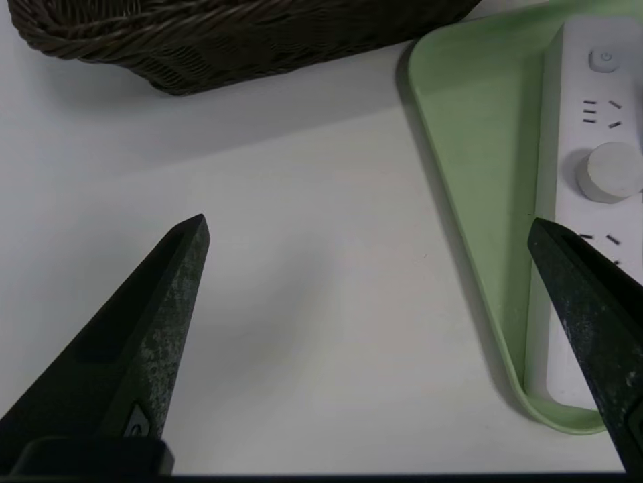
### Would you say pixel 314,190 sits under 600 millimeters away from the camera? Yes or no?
Yes

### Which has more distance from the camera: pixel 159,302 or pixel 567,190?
pixel 567,190

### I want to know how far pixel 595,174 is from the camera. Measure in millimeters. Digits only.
223

